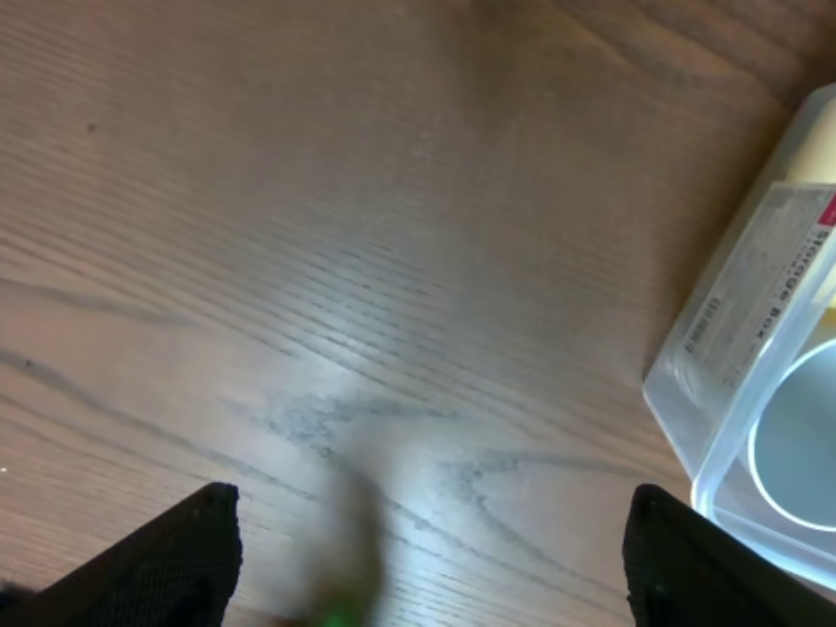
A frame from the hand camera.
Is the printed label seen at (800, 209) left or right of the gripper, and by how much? Right: 5.5in.
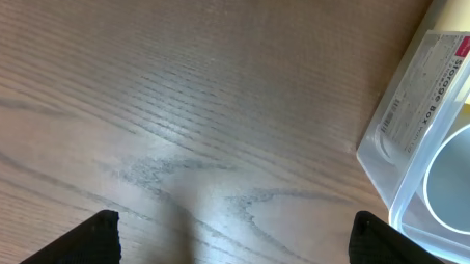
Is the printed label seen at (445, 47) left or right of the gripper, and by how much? Right: 5.3in.
